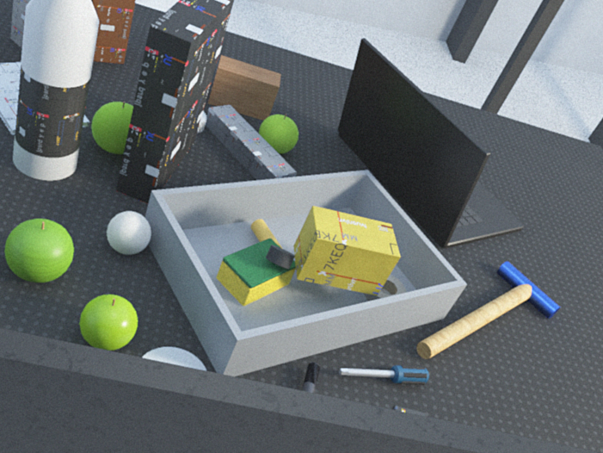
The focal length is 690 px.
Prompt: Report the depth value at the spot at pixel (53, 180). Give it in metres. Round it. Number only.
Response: 0.98

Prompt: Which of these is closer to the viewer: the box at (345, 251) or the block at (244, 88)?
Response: box

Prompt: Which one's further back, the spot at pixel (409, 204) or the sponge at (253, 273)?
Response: spot at pixel (409, 204)

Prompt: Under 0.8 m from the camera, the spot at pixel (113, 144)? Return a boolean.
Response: False

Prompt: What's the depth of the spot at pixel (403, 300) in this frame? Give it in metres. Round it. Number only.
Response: 0.92

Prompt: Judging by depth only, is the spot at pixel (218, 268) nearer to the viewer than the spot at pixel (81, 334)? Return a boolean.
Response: False

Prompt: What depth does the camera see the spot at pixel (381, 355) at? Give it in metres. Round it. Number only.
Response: 0.94

